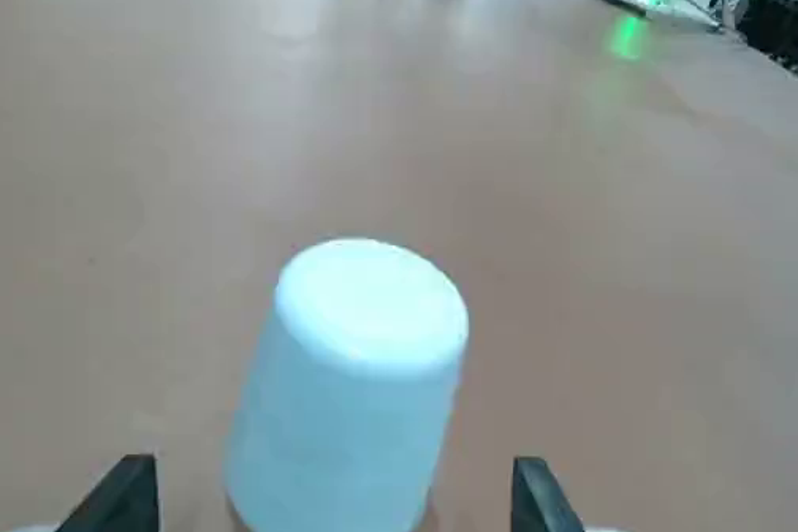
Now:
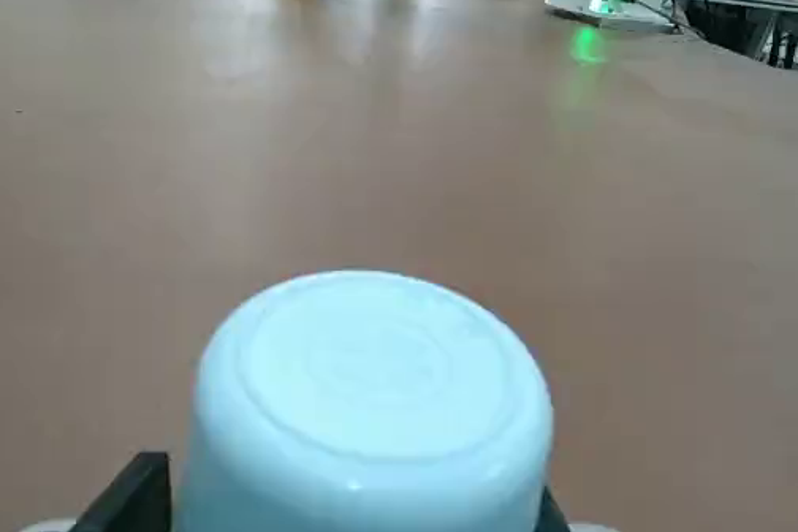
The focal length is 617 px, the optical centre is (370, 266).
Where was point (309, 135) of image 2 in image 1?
[354, 101]
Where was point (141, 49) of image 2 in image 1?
out of view
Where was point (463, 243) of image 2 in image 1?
[468, 213]
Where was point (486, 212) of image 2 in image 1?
[494, 190]
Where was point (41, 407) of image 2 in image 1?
[143, 292]
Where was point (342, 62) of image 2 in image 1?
[392, 31]
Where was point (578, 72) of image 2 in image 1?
[615, 66]
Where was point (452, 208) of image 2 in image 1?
[465, 182]
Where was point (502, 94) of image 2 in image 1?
[533, 80]
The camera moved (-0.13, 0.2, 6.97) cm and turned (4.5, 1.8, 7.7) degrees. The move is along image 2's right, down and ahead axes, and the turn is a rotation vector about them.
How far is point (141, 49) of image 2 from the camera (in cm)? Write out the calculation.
In image 1: out of view, so can't triangulate
Depth ≈ 55.7 cm
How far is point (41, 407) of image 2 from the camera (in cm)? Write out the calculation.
In image 1: (143, 292)
Lens distortion: small
Corrected for the turn = (143, 292) rotated by (-4.5, -1.8, -7.7) degrees = (128, 374)
Shift in x = 128 - 41 = 87 px
Pixels from centre = 128 - 370 = -242 px
Depth = (focal length · move right - pixels from centre · move ahead) / shift = (617 · (-0.13) - (-242) · 6.97) / 87 = (-80.21 - (-1686.74)) / 87 = 1606.53 / 87 = 18.5 cm
